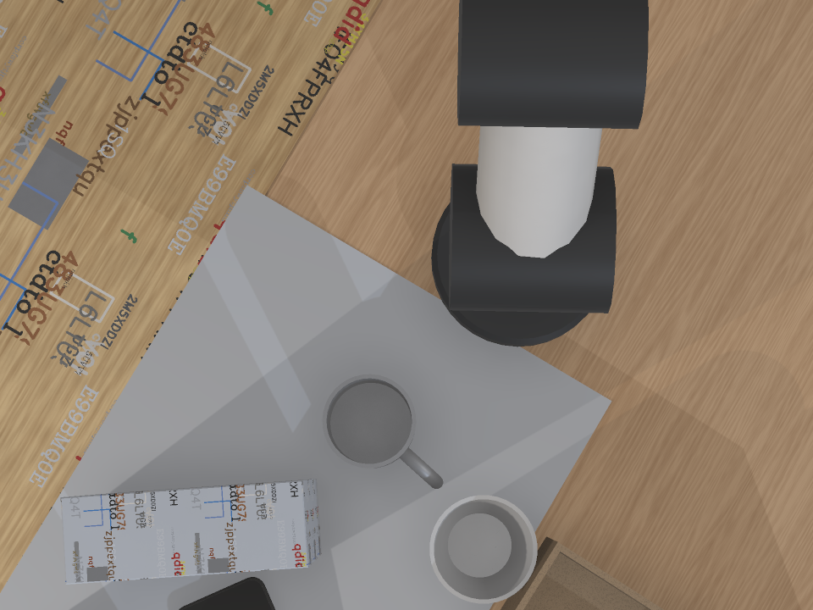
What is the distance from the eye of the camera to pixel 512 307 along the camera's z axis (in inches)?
56.56

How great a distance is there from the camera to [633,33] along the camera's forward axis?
1.230 metres

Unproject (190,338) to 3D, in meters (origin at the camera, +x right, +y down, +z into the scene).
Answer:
(-0.162, 0.025, 1.593)

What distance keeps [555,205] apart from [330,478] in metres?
0.337

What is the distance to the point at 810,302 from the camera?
1596 millimetres

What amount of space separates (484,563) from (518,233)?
310mm

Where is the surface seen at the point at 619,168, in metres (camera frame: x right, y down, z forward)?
(0.162, -0.104, 1.604)

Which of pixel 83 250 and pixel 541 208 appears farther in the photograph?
pixel 83 250

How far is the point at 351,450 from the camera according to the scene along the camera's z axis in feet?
5.191

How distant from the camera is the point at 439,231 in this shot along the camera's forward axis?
156.5 centimetres

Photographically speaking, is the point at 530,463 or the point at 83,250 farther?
the point at 83,250

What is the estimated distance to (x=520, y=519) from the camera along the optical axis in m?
1.511

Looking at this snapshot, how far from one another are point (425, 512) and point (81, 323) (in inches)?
35.93

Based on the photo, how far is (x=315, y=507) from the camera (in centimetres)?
152.9

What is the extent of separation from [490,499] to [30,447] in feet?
3.319

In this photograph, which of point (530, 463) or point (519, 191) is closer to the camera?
point (519, 191)

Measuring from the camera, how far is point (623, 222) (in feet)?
5.251
